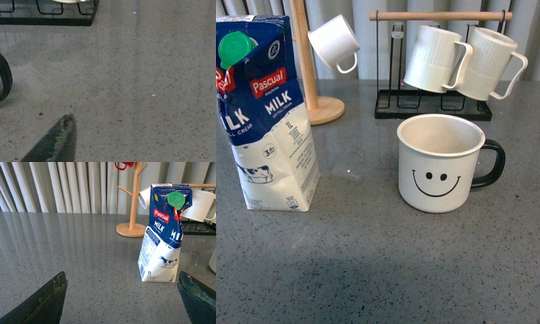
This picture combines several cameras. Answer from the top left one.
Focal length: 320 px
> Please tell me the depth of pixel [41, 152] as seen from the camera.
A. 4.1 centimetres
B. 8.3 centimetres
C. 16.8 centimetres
B
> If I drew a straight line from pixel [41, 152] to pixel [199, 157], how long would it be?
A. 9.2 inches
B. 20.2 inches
A
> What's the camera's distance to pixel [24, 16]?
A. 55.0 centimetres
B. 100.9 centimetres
A
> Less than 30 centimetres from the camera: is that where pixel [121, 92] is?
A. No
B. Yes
A
